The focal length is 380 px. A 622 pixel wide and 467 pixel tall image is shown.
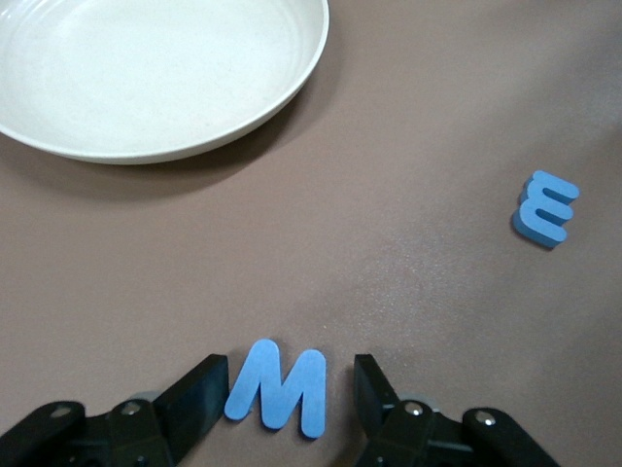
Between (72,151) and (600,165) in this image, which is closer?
(72,151)

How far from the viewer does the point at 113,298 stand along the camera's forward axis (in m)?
0.17

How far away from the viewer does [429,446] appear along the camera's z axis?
0.10 meters

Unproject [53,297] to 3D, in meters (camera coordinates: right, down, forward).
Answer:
(-0.114, 0.026, 0.164)

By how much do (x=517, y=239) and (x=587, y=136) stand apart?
8.8 centimetres

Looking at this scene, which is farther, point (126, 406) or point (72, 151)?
point (72, 151)

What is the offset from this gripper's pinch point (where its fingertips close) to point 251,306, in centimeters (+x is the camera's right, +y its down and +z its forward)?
(-1.7, -3.2, 0.2)

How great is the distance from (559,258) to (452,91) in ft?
0.37

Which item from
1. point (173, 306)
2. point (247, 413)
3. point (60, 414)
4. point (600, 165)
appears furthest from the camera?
point (600, 165)

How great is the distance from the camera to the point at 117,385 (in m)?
0.15

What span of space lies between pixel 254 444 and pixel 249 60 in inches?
8.00

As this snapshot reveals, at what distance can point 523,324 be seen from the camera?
16.7 cm

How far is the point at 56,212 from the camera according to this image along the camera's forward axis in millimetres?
182

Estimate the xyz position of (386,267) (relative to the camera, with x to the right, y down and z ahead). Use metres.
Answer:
(0.034, 0.014, 0.177)

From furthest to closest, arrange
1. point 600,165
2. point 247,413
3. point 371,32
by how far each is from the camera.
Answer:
point 371,32 > point 600,165 > point 247,413

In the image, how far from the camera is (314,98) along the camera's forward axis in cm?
22.0

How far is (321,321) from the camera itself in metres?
0.17

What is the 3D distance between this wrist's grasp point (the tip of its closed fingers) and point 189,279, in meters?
0.06

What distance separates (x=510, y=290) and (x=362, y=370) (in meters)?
0.09

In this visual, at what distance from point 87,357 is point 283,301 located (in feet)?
0.27

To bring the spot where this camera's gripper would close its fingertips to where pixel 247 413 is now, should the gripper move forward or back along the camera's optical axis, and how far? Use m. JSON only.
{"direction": "back", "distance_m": 0.021}

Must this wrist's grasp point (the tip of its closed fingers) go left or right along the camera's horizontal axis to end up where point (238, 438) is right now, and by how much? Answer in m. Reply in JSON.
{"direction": "left", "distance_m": 0.019}

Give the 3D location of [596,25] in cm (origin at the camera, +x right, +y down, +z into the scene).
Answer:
(19.5, -14.6, 25.9)

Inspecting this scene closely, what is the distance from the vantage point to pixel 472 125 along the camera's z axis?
0.710ft

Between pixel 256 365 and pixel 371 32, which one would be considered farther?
pixel 371 32

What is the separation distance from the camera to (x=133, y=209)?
0.603 feet
